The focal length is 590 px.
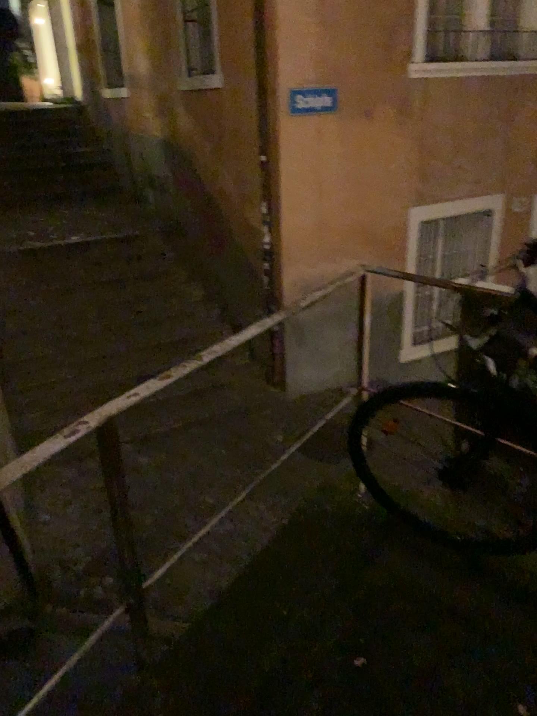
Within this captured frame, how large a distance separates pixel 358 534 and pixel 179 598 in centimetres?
187

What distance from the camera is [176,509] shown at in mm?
4492

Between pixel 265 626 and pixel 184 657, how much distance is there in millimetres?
244

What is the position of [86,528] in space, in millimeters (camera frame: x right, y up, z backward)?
(-1331, -1315, -4348)

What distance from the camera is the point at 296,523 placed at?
2.12m

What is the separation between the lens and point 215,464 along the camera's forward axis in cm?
497

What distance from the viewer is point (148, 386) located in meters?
1.17

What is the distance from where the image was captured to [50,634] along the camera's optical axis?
3117 millimetres

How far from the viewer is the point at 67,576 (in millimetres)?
3840

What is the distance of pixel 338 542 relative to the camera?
2053 millimetres

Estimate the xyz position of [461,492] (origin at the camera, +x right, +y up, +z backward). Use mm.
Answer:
(646, -473, -1963)

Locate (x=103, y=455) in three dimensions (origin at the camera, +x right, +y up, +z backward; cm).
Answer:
(-32, -20, -114)

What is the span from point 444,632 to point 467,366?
758mm

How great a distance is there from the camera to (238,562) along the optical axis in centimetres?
381

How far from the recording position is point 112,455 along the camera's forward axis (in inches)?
44.9
